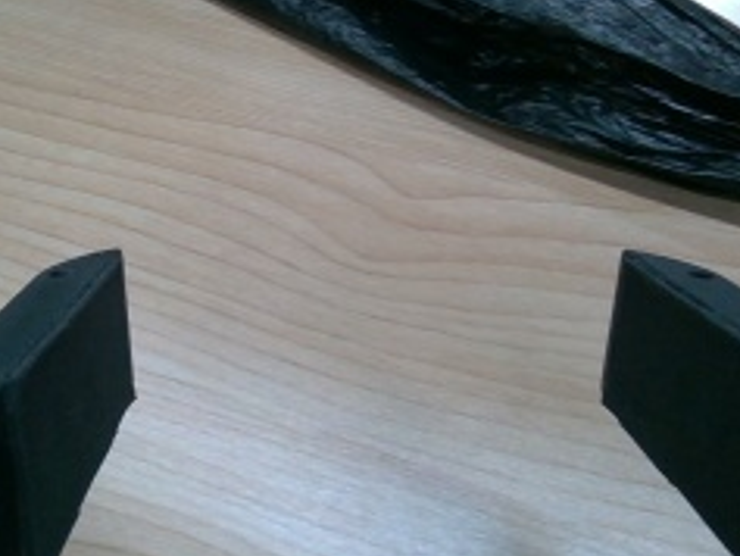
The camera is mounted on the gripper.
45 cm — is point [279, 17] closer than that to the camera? Yep.
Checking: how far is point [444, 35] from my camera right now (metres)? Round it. 0.22 m.
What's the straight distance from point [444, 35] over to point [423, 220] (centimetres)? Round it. 7 cm.
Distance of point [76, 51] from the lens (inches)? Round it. 9 in.
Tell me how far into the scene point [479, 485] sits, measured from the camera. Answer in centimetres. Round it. 14 cm.
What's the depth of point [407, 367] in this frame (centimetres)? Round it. 15 cm.
